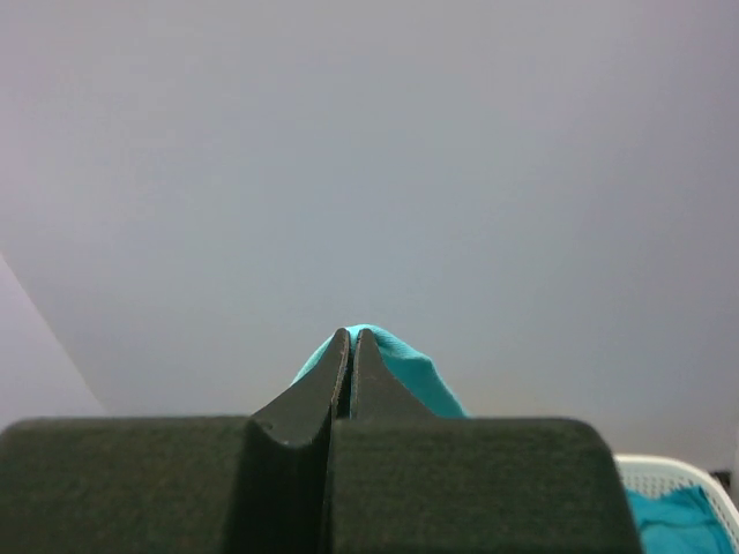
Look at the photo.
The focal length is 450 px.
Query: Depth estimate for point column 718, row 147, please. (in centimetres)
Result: 53.0
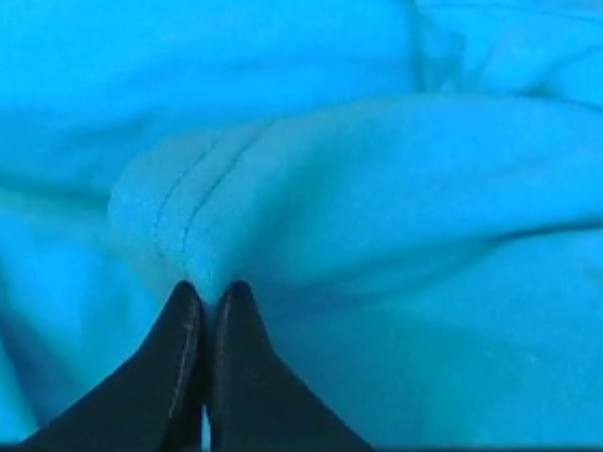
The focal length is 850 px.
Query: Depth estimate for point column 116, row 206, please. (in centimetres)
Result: 20.0
